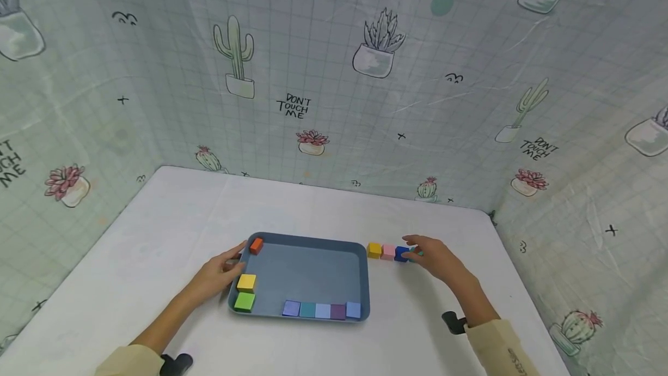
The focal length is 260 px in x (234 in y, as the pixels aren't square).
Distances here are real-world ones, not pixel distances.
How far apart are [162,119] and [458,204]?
86.7 cm

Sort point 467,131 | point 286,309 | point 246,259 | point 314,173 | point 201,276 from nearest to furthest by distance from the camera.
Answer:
point 201,276 < point 286,309 < point 246,259 < point 467,131 < point 314,173

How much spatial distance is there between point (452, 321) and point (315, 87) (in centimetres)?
56.3

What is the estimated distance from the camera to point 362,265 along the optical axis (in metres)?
0.606

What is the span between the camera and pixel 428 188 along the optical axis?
30.08 inches

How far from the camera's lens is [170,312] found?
1.293ft

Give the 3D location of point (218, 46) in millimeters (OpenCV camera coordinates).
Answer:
(-217, -294, 484)

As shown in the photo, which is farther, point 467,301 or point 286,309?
point 286,309

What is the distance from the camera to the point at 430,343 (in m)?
0.501

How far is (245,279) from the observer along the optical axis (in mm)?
508

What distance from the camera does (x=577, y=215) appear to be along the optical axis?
22.70 inches

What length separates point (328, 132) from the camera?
622 millimetres

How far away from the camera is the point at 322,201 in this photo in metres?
0.738

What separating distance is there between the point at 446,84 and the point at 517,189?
417 millimetres

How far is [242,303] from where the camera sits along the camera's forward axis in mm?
479

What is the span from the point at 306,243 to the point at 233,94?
16.01 inches

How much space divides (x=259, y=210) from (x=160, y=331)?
337 mm

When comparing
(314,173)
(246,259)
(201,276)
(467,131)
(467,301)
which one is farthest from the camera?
(314,173)

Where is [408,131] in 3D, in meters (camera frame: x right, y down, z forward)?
(0.183, -0.153, 0.622)

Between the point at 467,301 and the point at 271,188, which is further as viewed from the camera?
the point at 271,188

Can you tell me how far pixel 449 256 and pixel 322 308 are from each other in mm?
269

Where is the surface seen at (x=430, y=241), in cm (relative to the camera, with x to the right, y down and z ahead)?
(18.6, 11.4, 48.8)
